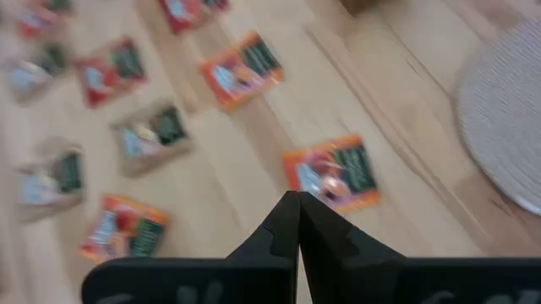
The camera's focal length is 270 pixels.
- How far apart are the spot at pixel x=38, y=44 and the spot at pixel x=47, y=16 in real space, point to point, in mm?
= 43
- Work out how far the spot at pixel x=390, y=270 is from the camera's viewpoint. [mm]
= 39
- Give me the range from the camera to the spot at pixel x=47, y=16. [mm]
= 363
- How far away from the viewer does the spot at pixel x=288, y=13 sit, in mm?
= 306
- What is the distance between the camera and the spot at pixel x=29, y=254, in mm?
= 278
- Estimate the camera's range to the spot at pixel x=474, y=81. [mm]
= 250
